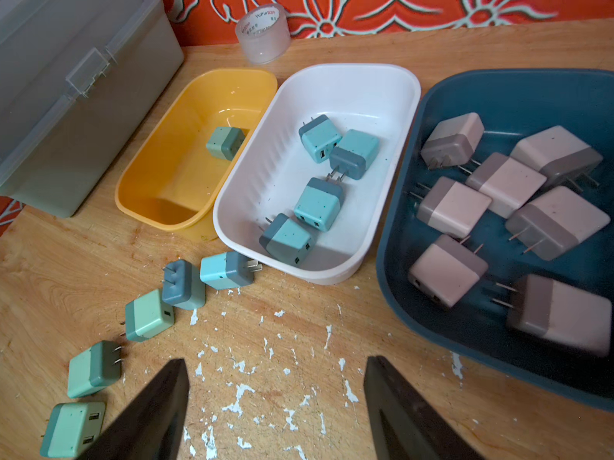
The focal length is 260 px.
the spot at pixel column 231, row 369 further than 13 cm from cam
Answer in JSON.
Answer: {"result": true}
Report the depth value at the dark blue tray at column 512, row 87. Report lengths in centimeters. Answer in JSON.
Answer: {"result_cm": 26.8}
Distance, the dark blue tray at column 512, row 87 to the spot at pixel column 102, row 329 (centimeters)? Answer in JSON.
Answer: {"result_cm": 51.5}
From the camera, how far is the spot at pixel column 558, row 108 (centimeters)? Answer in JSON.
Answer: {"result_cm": 26.8}
